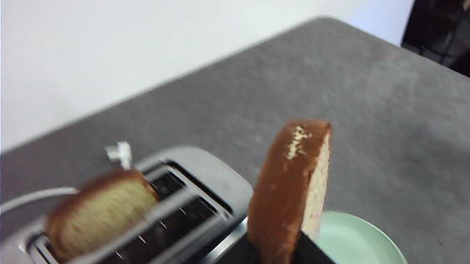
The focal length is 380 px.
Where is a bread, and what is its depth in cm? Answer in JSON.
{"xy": [106, 206], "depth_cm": 36.6}
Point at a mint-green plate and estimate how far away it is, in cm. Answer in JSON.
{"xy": [363, 251], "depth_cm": 57.4}
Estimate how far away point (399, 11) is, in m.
1.515
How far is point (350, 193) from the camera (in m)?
0.662
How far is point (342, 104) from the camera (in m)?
0.840
